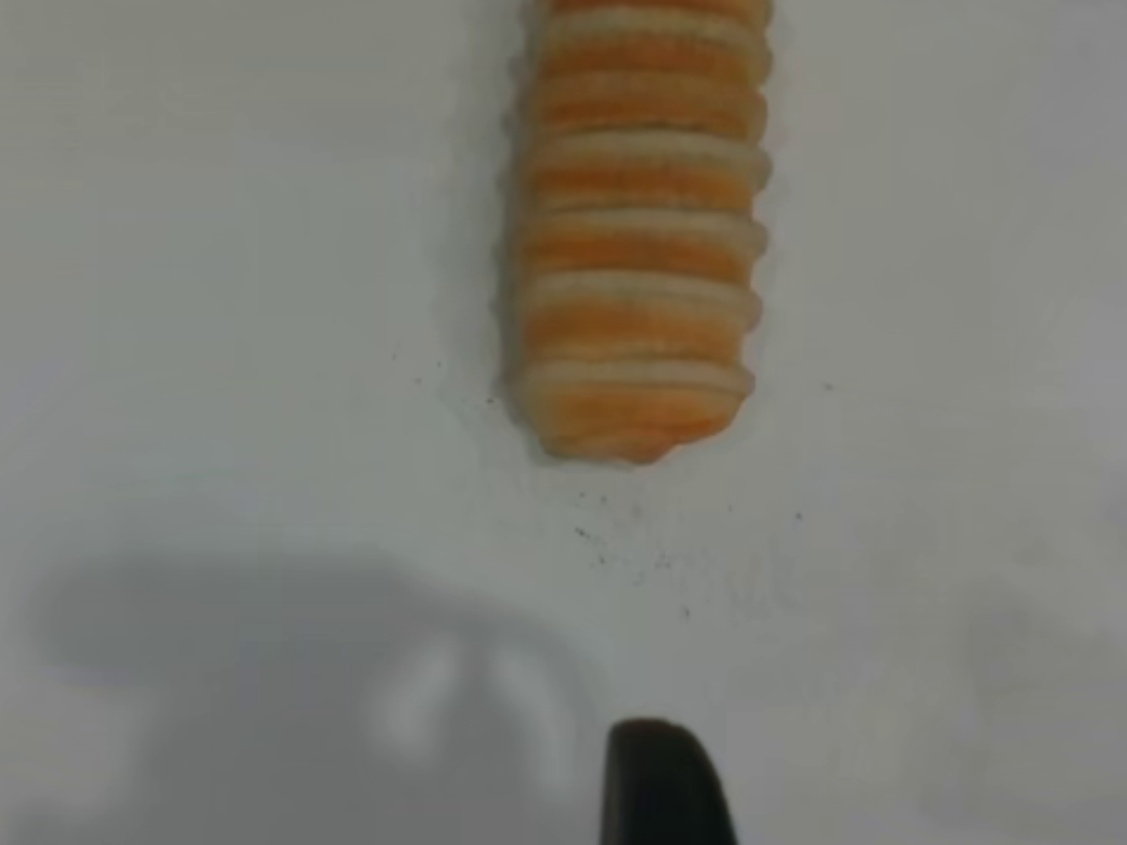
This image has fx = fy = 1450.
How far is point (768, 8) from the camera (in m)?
0.338
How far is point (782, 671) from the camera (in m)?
0.358
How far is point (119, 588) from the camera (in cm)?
34.8
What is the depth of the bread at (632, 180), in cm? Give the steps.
Actual size ~ 5.8 cm
Opposite edges: (511, 173), (761, 189)
Size in the image = sqrt((761 - 511)**2 + (189 - 173)**2) = 251 px
Depth = focal length * actual size / size in the image = 1450 * 5.8 / 251 = 33.5 cm
